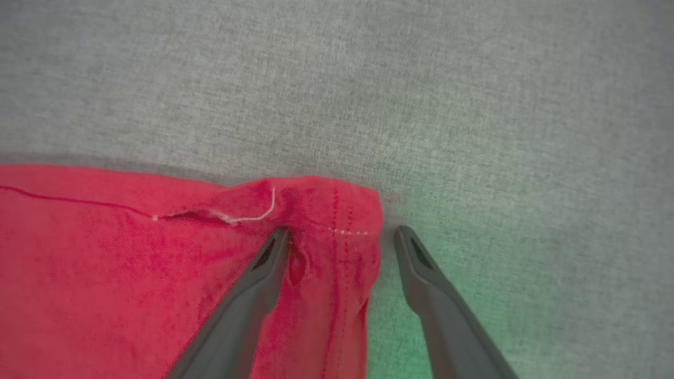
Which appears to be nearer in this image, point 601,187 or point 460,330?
point 460,330

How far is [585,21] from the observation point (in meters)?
0.130

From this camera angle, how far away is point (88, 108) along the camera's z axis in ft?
0.376

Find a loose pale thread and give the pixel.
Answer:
(258,219)

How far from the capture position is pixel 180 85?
117 millimetres

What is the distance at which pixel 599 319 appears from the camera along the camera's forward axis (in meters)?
0.114

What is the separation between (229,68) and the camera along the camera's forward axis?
11.8cm

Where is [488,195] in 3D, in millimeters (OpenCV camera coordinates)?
(69, 3, 117)

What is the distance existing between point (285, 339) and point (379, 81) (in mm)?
118

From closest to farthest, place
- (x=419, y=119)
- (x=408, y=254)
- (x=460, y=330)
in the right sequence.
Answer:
(x=460, y=330), (x=408, y=254), (x=419, y=119)

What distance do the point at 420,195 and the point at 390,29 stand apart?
0.080m

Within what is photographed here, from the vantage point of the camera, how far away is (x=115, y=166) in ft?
0.368

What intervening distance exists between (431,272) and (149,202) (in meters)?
0.110

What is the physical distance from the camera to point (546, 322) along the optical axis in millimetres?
113

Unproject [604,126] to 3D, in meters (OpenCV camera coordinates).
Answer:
(0.134, -0.031, 0.123)

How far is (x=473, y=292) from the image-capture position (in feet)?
0.369

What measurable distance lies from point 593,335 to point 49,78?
11.05 inches

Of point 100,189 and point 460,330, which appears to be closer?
point 460,330
